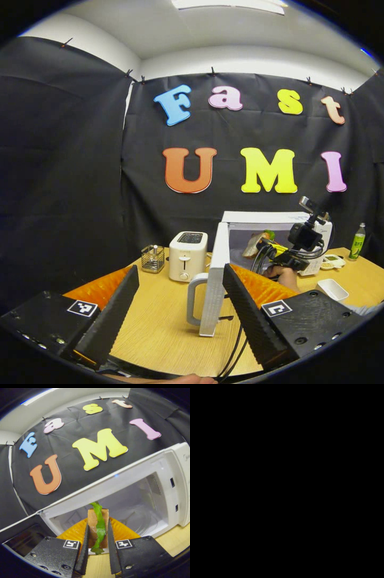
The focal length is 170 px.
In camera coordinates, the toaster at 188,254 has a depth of 0.51 m.
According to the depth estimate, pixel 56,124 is 0.59 m from the camera.
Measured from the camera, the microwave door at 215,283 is 0.18 m away.
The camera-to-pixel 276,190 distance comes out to 0.93 m.
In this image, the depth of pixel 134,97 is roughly 1.04 m.
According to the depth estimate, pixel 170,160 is 1.01 m from the camera.
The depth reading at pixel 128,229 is 0.99 m.
